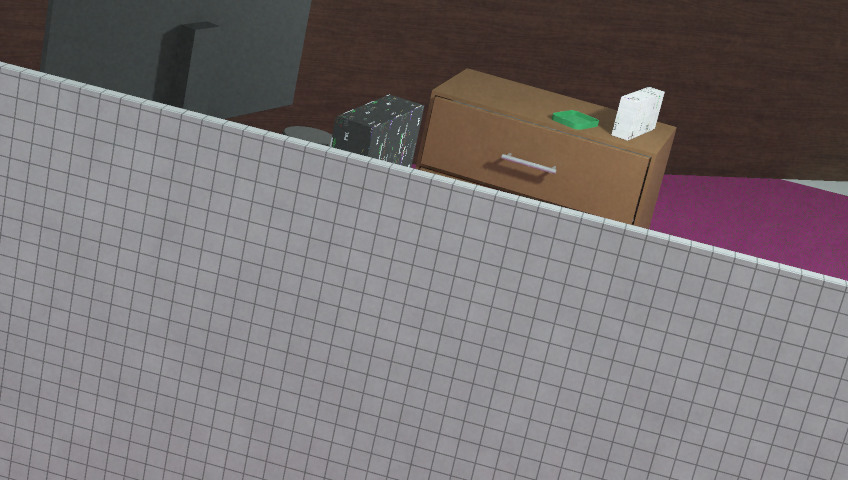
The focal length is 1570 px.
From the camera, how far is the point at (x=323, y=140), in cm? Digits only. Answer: 229
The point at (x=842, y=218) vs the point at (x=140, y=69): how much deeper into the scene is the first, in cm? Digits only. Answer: 426
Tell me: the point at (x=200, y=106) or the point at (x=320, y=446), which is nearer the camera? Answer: point at (x=320, y=446)
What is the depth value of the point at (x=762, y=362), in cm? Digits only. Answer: 169
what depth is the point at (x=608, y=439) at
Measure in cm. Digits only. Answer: 175
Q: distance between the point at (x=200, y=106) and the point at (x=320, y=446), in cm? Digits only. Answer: 59
